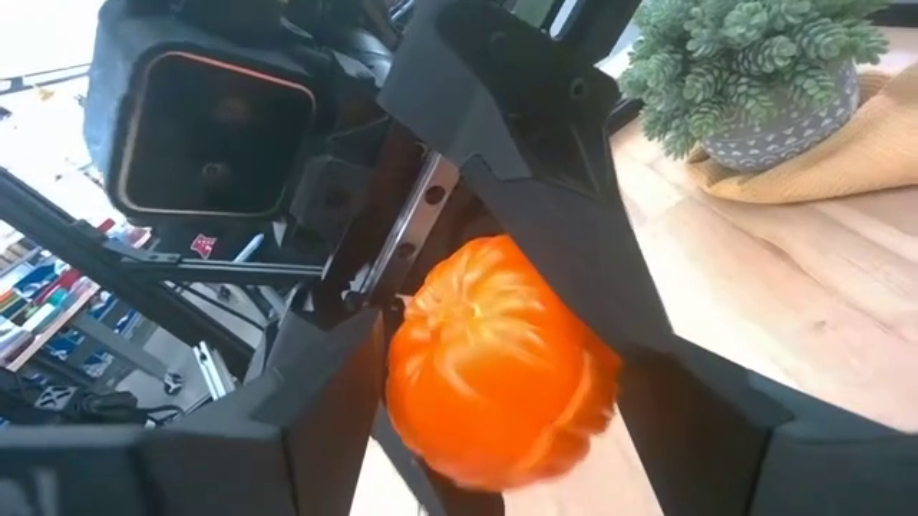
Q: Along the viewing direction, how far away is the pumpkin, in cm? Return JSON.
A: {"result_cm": 8.9}
